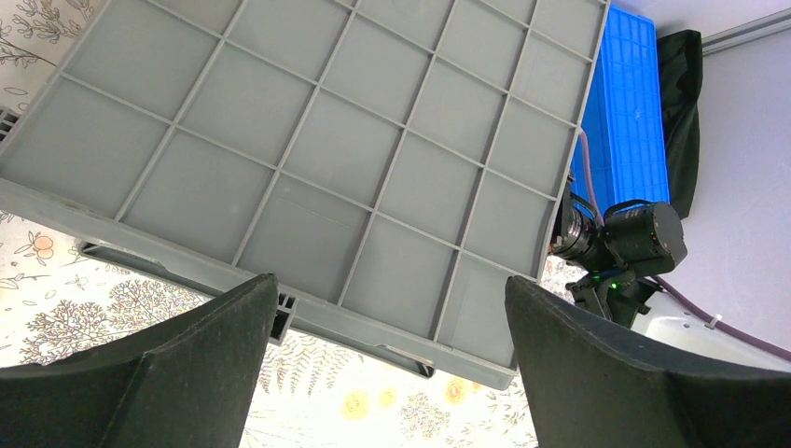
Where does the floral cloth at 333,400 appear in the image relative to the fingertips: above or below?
below
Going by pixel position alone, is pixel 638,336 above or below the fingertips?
below
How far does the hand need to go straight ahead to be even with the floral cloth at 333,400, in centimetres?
4.7
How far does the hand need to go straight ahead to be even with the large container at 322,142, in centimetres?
8.1
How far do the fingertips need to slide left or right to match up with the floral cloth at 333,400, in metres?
0.065 left
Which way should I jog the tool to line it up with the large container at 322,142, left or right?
left
